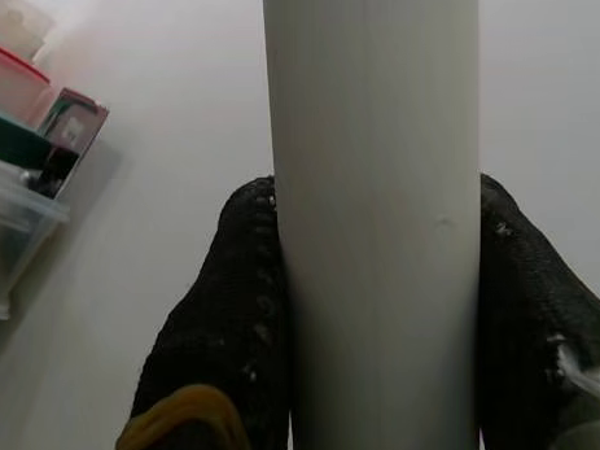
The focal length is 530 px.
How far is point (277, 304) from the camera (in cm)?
6.8
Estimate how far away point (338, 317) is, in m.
0.067
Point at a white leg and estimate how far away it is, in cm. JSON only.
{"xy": [371, 117], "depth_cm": 6.1}
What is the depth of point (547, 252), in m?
0.071
